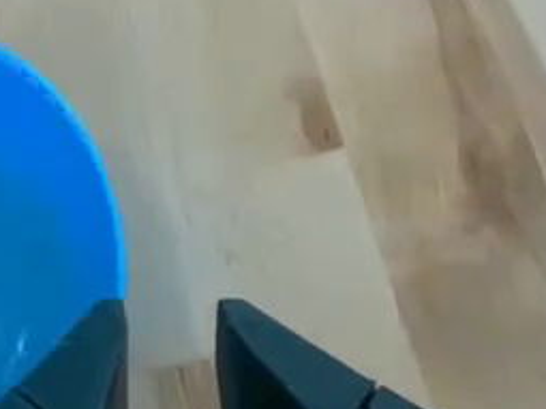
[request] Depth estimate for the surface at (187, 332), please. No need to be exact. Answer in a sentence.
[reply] It's 172 millimetres away.
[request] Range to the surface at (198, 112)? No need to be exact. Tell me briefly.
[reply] Depth: 188 millimetres.
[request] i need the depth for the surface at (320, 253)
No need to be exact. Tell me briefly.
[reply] 179 millimetres, roughly.
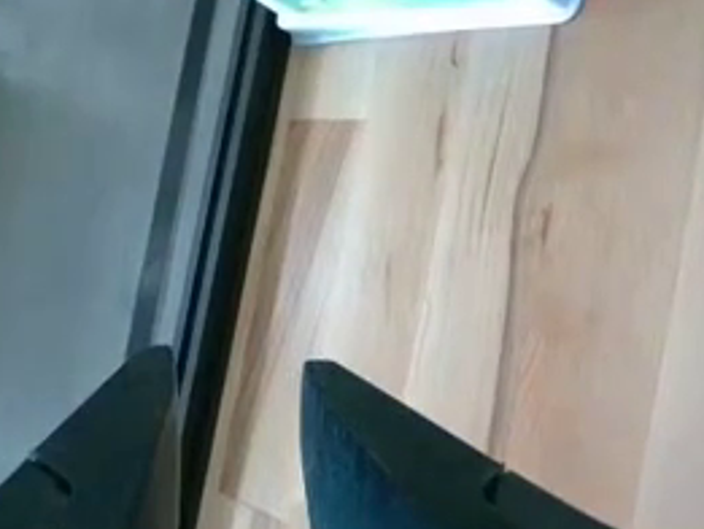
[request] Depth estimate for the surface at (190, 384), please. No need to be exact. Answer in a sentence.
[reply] It's 392 millimetres away.
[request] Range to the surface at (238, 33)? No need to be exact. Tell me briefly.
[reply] Depth: 402 millimetres.
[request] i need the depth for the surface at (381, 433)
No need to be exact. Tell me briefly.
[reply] 87 millimetres, roughly.
